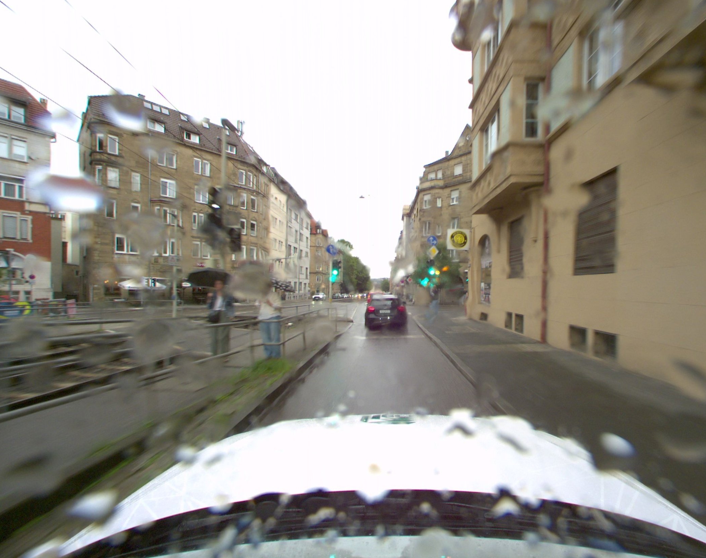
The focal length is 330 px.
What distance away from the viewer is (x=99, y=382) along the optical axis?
6057mm

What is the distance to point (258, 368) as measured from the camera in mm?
5846

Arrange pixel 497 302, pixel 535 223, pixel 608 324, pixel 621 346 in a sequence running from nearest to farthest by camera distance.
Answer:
pixel 621 346 < pixel 608 324 < pixel 535 223 < pixel 497 302

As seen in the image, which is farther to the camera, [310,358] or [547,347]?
[547,347]

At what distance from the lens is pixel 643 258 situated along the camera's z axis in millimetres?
5002

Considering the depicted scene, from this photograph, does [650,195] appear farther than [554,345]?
No

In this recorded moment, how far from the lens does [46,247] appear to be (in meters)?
33.8

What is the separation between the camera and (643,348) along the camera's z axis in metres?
4.94

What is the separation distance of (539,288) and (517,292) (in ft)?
4.94

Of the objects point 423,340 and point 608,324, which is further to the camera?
point 423,340

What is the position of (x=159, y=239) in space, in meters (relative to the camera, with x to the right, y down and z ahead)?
(-21.25, -4.30, 38.94)

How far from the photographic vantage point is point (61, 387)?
632cm

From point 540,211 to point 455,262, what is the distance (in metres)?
28.1

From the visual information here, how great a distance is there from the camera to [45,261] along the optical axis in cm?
3381

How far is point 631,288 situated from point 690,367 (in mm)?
1565

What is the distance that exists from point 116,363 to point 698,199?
36.9 feet

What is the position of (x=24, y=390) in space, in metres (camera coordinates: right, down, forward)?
(-5.50, 1.87, 6.05)

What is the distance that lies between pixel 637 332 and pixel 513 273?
584cm

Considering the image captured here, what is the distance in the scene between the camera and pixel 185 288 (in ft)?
136

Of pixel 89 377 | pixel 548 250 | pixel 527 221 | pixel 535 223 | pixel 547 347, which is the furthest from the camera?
pixel 527 221

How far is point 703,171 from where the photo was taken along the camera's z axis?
404 centimetres

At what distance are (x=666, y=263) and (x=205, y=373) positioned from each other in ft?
27.2

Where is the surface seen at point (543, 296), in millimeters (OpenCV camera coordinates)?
(5075, 464, 8209)
